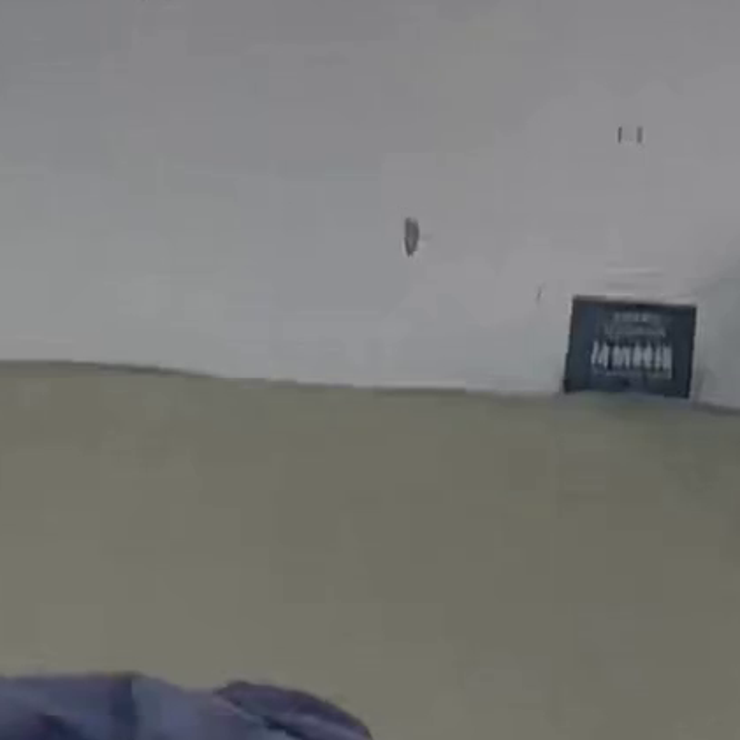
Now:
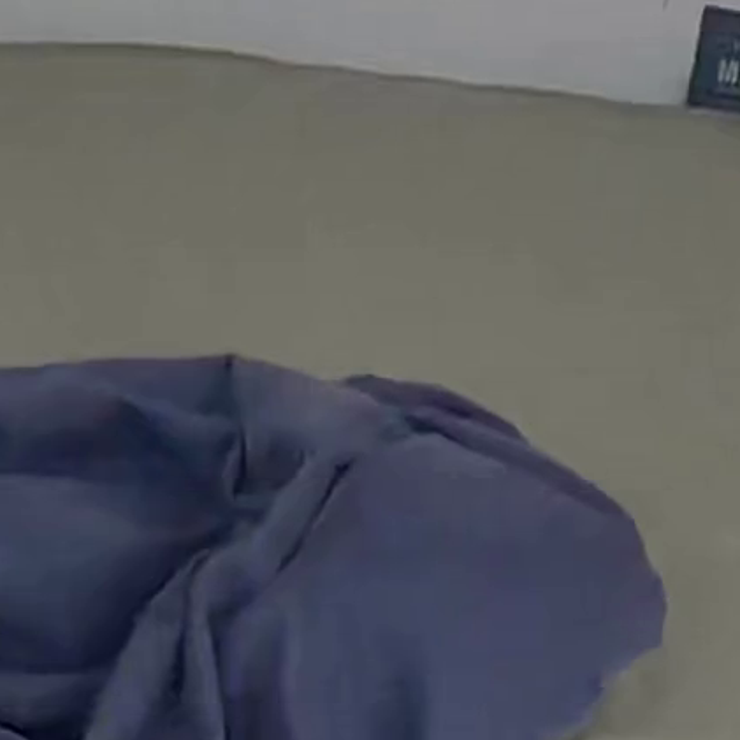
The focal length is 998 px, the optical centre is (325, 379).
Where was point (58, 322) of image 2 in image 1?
[1, 635]
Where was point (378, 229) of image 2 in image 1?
[268, 543]
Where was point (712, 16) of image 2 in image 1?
[582, 306]
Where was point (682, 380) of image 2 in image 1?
[514, 664]
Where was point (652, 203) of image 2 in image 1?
[514, 497]
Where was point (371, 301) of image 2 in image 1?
[257, 611]
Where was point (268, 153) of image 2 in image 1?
[178, 471]
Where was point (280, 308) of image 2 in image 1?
[181, 620]
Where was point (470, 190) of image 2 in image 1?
[351, 499]
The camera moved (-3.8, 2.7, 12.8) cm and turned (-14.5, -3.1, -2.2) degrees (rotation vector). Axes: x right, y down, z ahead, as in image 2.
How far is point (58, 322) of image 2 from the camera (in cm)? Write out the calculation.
Same point in image 1: (1, 635)
Lens distortion: too large to triangulate
Depth ≈ 49.8 cm
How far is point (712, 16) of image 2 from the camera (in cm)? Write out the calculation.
Same point in image 1: (582, 306)
Lens distortion: too large to triangulate
Depth ≈ 106.2 cm
